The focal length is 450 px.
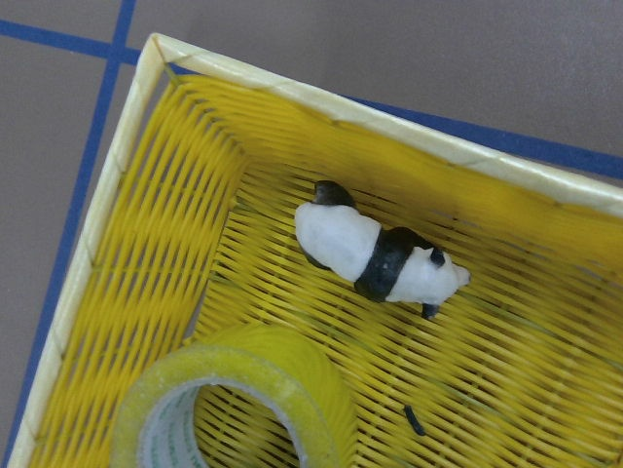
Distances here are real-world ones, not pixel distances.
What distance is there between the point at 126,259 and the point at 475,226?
0.564 feet

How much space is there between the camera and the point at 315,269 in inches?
9.57

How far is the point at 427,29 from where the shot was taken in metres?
0.229

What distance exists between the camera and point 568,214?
0.529 feet

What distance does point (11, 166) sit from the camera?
0.301m

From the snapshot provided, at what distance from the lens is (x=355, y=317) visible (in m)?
0.238

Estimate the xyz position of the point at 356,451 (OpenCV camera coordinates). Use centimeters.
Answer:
(2.4, 11.5, 23.6)

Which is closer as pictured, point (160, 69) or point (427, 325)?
point (160, 69)

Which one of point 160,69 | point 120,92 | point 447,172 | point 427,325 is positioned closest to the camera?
point 447,172

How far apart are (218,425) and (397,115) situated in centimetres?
20.0

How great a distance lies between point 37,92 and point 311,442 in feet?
0.904

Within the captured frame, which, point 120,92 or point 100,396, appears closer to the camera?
point 100,396

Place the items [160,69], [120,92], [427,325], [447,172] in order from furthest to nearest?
1. [120,92]
2. [427,325]
3. [160,69]
4. [447,172]

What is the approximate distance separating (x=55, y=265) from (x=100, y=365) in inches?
3.78

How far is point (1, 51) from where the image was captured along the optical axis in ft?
0.990

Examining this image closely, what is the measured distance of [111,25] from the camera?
27.9 cm

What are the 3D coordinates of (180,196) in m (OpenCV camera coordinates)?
(-0.067, -0.018, 0.231)

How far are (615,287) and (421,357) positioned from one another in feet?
0.304

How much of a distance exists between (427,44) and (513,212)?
102 millimetres

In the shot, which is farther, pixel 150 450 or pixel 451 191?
pixel 150 450

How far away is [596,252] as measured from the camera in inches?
7.31

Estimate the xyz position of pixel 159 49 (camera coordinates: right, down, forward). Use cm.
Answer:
(-6.8, -8.1, 20.0)

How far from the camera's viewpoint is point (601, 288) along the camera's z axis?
20.2 cm
